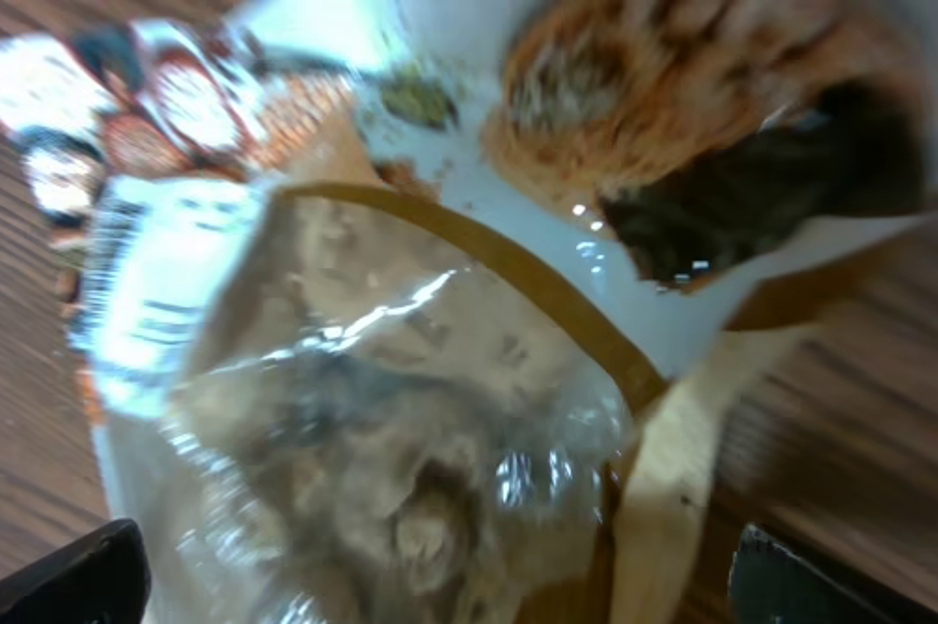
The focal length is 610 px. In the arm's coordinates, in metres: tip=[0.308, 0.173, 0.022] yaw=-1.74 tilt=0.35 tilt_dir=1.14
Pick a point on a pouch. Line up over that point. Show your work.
Pouch: at (403, 410)
Where the gripper would land: (461, 503)
Gap right in the picture ~ -0.013 m
Gap up in the picture ~ 0.014 m
Picture right, in the arm's axes = (cos(yaw), sin(yaw)) = (cos(-1.74), sin(-1.74)) = (-0.168, -0.986)
Picture up, in the arm's axes = (-sin(yaw), cos(yaw)) = (0.986, -0.168)
Move = gap right * picture right + gap up * picture up = -0.013 * (-0.168, -0.986) + 0.014 * (0.986, -0.168) = (0.016, 0.010) m
Target = tip + move = (0.308, 0.173) + (0.016, 0.010) = (0.324, 0.183) m
Length of the move = sqrt(0.016**2 + 0.010**2) = 0.019 m
Already lined up (within 0.02 m)? 0.019 < 0.02, so yes
